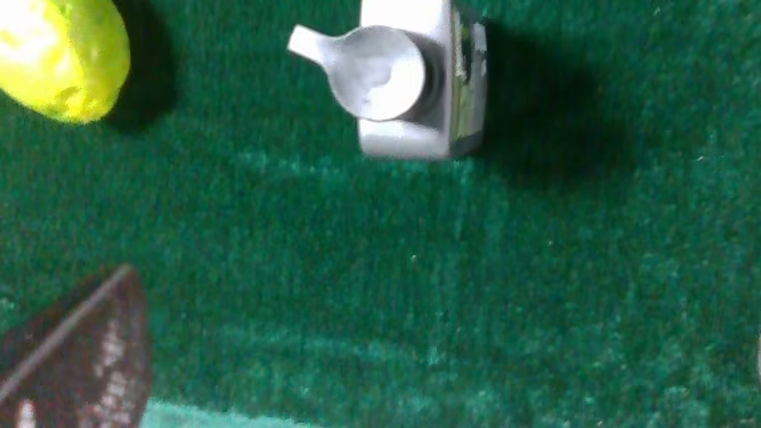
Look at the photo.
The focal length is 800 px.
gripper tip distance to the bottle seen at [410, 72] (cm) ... 14.1
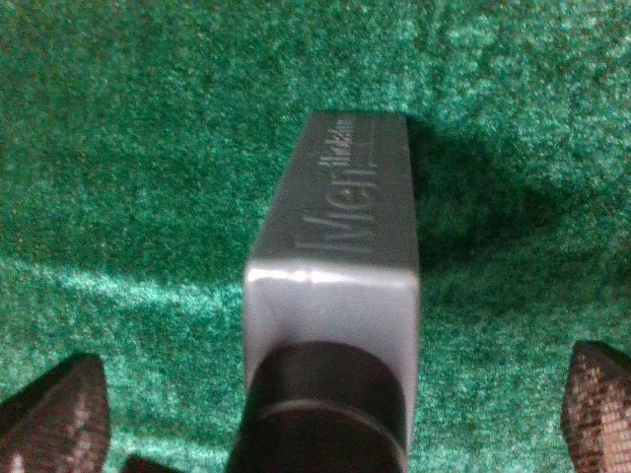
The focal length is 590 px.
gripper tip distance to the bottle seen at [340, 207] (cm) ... 3.9
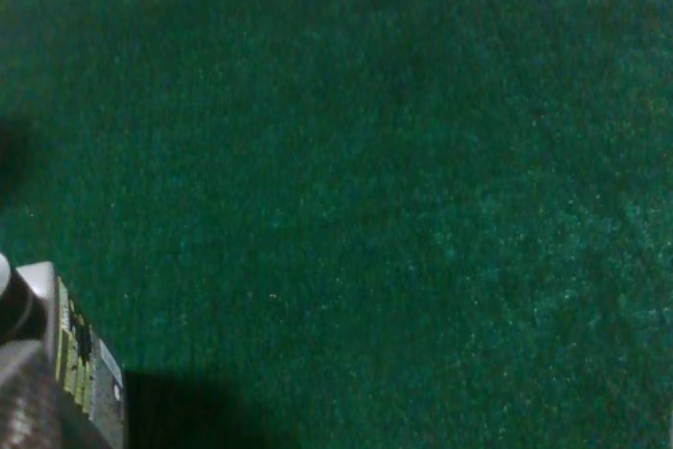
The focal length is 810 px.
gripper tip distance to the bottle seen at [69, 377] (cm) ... 24.1
